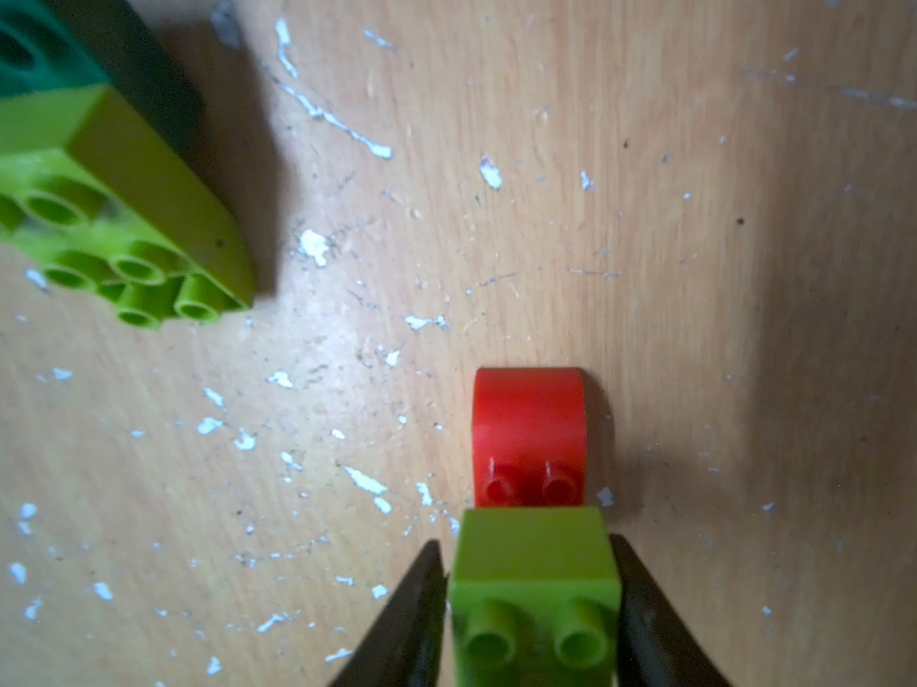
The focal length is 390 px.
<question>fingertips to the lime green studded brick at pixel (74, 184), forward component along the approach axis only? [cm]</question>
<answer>Close to 1.2 centimeters.</answer>
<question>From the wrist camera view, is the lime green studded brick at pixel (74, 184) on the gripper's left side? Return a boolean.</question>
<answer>True</answer>
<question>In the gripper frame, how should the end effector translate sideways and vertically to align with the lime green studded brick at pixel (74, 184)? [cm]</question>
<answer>It's 8.2 centimeters left and 8.0 centimeters up in the gripper's frame.</answer>
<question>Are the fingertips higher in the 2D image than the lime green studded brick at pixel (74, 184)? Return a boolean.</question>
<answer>False.</answer>
